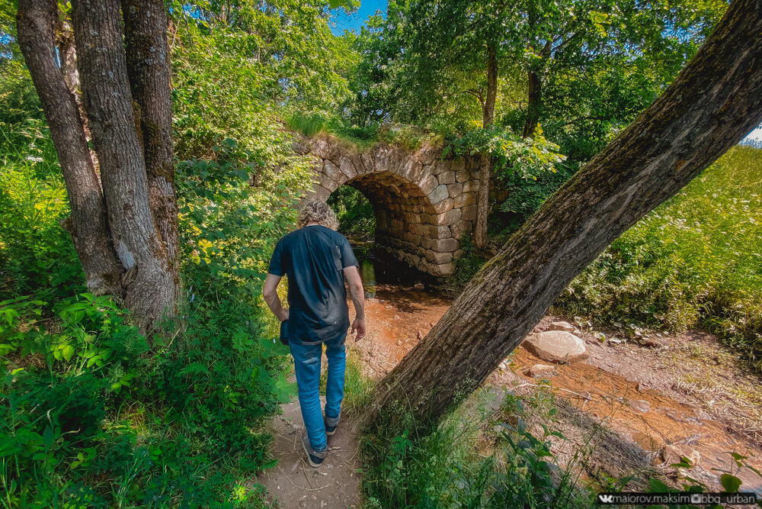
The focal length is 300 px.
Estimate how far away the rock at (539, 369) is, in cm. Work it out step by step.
Edge pixels: (523, 370), (556, 370)
Actual span ≈ 35.3 cm
Span in pixels = 556 - 523 = 33 px
Distance from the camera = focal length · actual span / span in pixels = 300 · 35.3 / 33 = 320.9 cm
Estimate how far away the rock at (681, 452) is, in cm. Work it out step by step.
Edge pixels: (663, 454), (700, 456)
Actual span ≈ 25.9 cm
Span in pixels = √((700 - 663)² + (456 - 454)²) = 37 px
Distance from the camera = focal length · actual span / span in pixels = 300 · 25.9 / 37 = 210.0 cm
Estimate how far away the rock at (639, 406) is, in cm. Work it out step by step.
Edge pixels: (627, 402), (650, 404)
Actual span ≈ 21.2 cm
Span in pixels = √((650 - 627)² + (404 - 402)²) = 23 px
Distance from the camera = focal length · actual span / span in pixels = 300 · 21.2 / 23 = 276.5 cm
